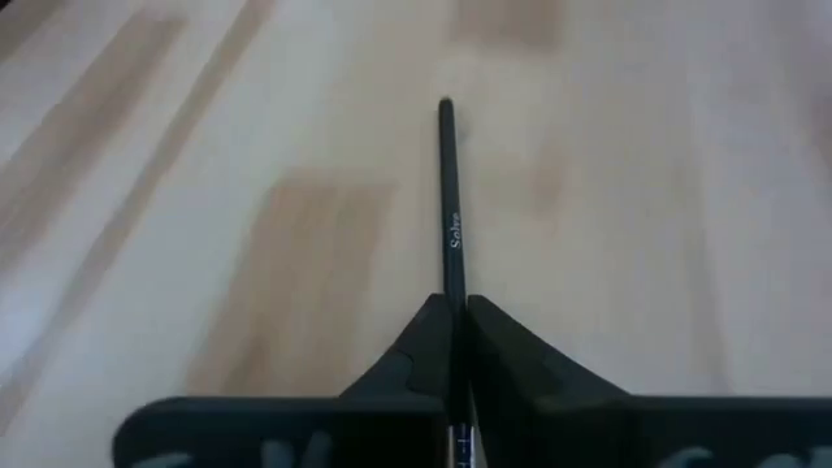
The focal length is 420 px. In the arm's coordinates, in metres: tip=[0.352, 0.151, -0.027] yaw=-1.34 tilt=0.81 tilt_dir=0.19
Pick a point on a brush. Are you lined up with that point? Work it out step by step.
Brush: at (450, 222)
Going straight down, the gripper lands at: (458, 307)
Offset right in the picture ≈ -0.003 m
Offset up in the picture ≈ 0.019 m
Picture right, in the arm's axes = (cos(yaw), sin(yaw)) = (cos(-1.34), sin(-1.34)) = (0.229, -0.973)
Picture up, in the arm's axes = (-sin(yaw), cos(yaw)) = (0.973, 0.229)
Move = offset right * picture right + offset up * picture up = -0.003 * (0.229, -0.973) + 0.019 * (0.973, 0.229) = (0.018, 0.007) m
Target = tip + move = (0.352, 0.151) + (0.018, 0.007) = (0.370, 0.158) m
Length of the move = sqrt(0.018^2 + 0.007^2) = 0.019 m
Lined up (within 0.02 m)? 0.019 < 0.02, so yes
